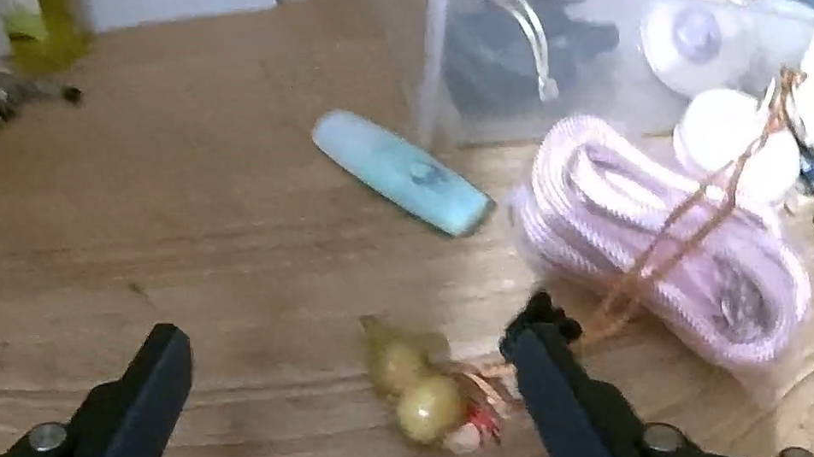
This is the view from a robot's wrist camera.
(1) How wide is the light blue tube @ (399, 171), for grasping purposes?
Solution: 0.022 m
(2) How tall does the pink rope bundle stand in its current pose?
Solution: 0.026 m
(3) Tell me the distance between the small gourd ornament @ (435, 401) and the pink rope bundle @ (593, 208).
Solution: 0.090 m
